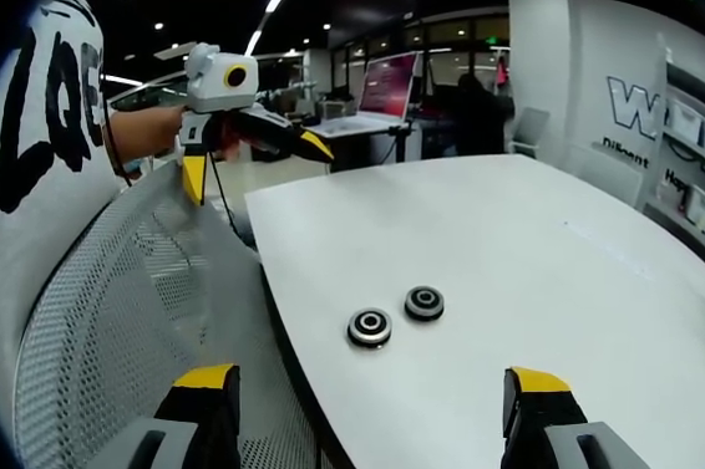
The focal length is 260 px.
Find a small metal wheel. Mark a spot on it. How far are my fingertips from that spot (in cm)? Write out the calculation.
Where the fingertips would meet: pixel (380, 358), depth ≈ 12.5 cm
Small metal wheel: pixel (425, 301), depth ≈ 27.0 cm
Ahead = object depth - fingertip depth = 27.0 - 12.5 = 14.5 cm
Right of the fingertips ≈ 5.2 cm
Down from the fingertips ≈ 0.5 cm
Total distance = √(ahead² + right² + down²) = √(14.5² + 5.2² + 0.5²) = 15.4 cm
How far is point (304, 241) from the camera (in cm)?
39.6
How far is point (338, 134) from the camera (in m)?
0.65
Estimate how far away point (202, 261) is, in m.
0.23
